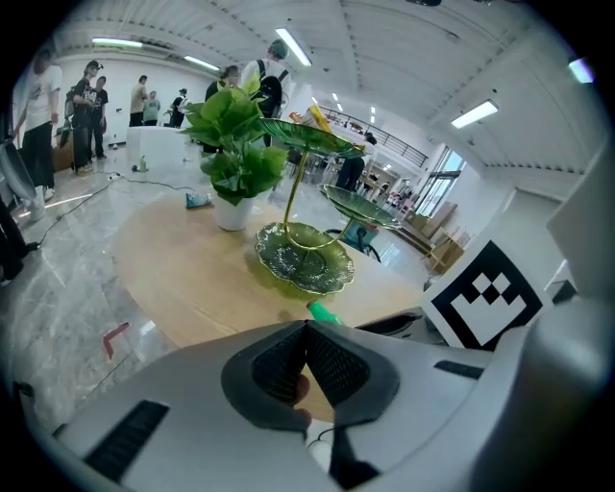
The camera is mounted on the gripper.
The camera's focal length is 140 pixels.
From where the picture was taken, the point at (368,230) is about 1333 millimeters away.
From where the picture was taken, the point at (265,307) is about 228 millimeters away.
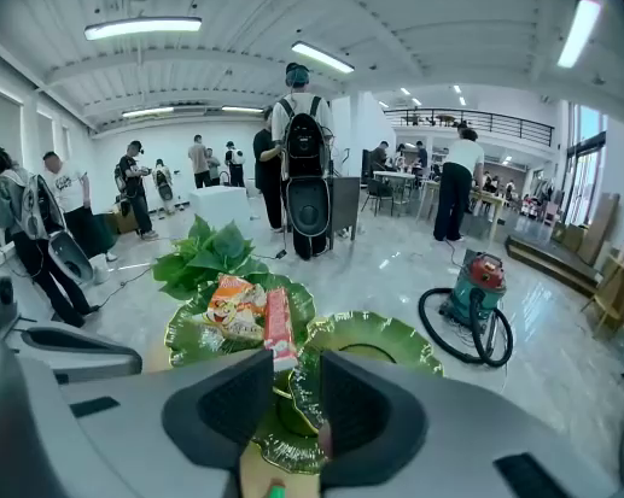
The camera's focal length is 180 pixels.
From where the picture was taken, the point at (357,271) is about 1592 millimeters away.
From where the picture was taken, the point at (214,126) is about 4176 millimeters away.
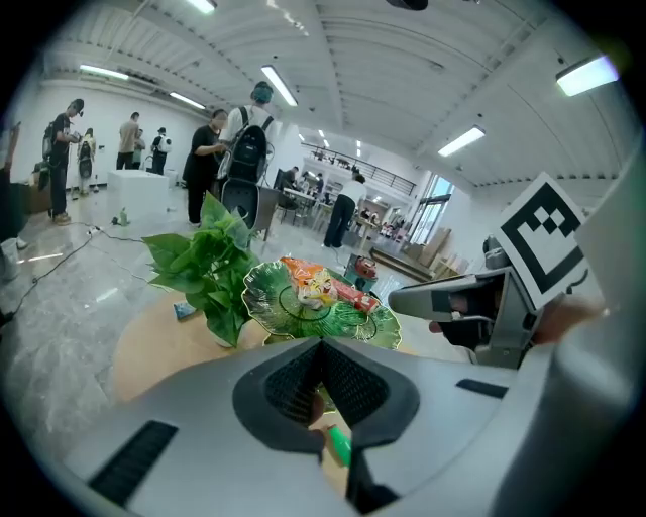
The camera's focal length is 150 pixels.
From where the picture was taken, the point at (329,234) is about 2936 millimeters away.
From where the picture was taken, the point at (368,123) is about 2657 millimeters away.
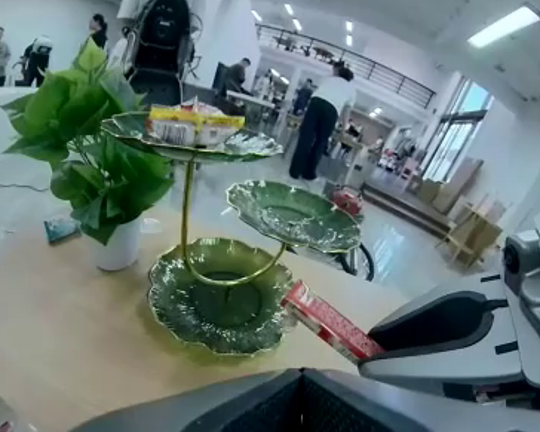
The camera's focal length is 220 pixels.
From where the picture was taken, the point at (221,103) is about 3272 millimeters away.
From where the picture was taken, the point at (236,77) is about 4175 millimeters away.
